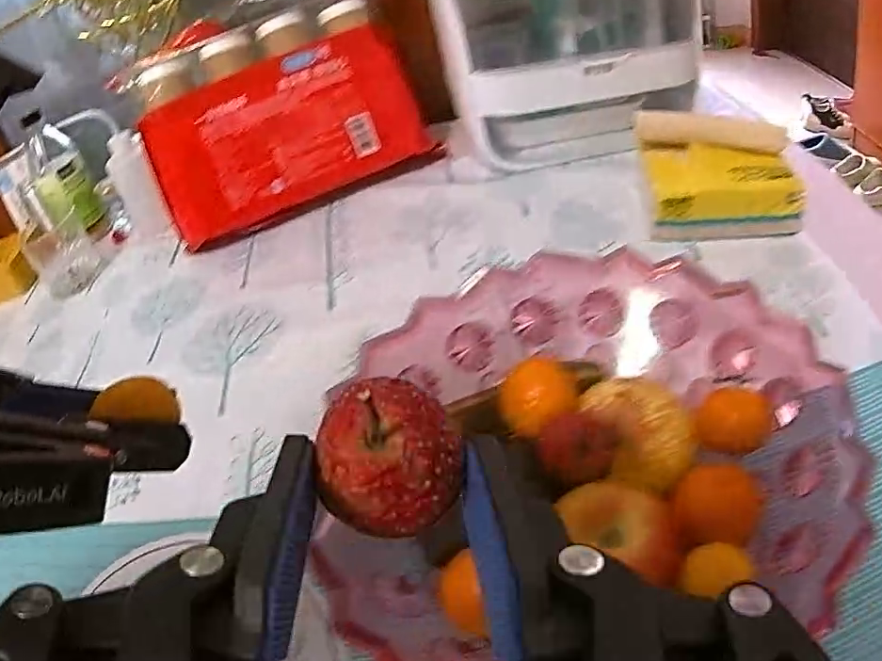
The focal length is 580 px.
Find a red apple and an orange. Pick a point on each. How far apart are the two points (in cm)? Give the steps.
Red apple: at (388, 444), depth ≈ 10.4 cm
Orange: at (539, 390), depth ≈ 26.5 cm
Gap in the image plane ≈ 7.4 cm
Depth gap = 26.5 − 10.4 = 16.1 cm
Total distance = √(gap in the image plane² + depth gap²) = √(7.4² + 16.1²) = 17.7 cm
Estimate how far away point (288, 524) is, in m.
0.09
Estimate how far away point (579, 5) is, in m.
0.46
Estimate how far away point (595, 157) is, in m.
0.55
